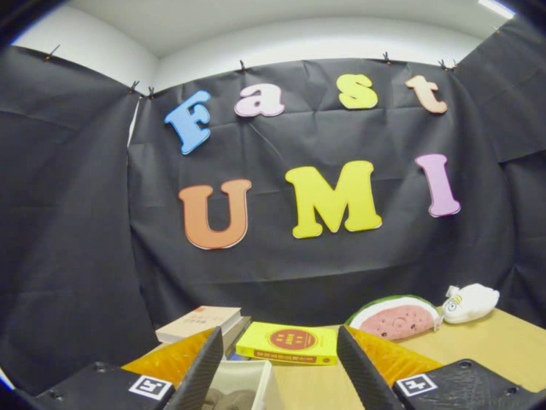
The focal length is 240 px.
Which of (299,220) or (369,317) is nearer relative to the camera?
(369,317)

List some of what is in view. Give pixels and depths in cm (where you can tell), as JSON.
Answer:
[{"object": "books", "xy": [290, 343], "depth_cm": 51.1}, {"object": "white ceiling", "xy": [286, 14]}]

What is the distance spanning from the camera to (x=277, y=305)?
33.60 inches

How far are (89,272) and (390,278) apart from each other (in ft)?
4.031

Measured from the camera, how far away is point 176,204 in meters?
1.024

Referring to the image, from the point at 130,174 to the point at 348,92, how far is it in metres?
1.126

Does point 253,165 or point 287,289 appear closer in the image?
point 287,289

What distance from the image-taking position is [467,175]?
787mm

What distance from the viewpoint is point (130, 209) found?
3.263ft

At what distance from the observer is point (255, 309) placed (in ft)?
2.837

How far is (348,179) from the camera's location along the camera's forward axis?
0.896 meters

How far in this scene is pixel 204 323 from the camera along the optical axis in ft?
1.964

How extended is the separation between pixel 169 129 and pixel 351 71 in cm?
98.0

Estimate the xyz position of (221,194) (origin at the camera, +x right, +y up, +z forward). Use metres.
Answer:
(-0.215, 0.053, 0.985)

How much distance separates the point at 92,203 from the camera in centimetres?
80.3

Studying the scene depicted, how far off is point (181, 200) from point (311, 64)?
0.996 m

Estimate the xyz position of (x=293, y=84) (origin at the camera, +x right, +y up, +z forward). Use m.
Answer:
(0.086, 0.668, 0.992)
